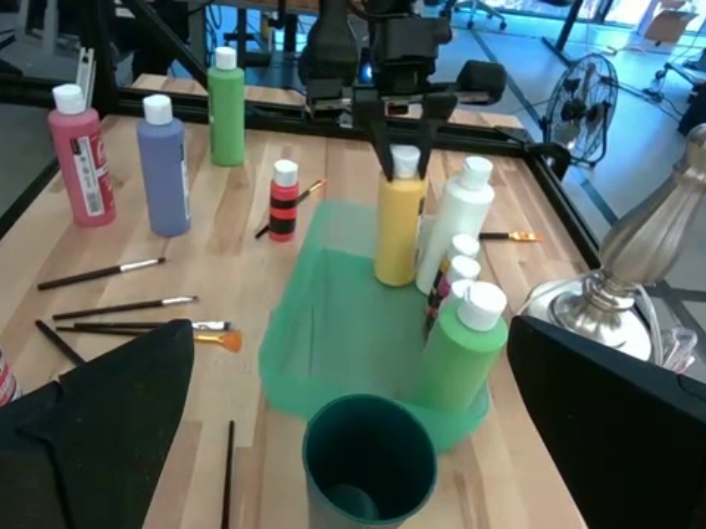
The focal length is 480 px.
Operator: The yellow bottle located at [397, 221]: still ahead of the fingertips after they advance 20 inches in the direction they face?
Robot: No.
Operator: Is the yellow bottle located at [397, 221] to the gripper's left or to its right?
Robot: right
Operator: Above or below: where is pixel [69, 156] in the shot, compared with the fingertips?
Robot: Above.
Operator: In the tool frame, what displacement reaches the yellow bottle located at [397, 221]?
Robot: 2.8 inches right, 3.1 inches down, 14.8 inches forward.
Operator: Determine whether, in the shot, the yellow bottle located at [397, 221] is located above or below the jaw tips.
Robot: Above.
